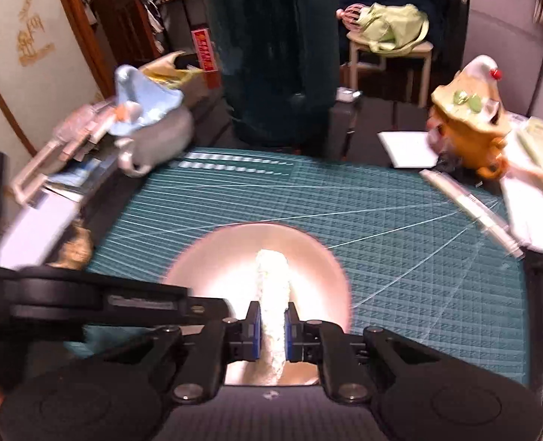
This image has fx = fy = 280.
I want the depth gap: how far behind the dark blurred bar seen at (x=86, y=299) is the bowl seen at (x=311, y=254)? 8.7 centimetres
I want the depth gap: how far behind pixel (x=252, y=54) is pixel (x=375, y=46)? 57.7 centimetres
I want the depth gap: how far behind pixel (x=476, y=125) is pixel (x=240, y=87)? 8.0 centimetres
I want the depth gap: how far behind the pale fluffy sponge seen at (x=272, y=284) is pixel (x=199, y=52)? 174.5 centimetres
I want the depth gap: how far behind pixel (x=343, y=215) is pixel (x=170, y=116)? 5.3 centimetres
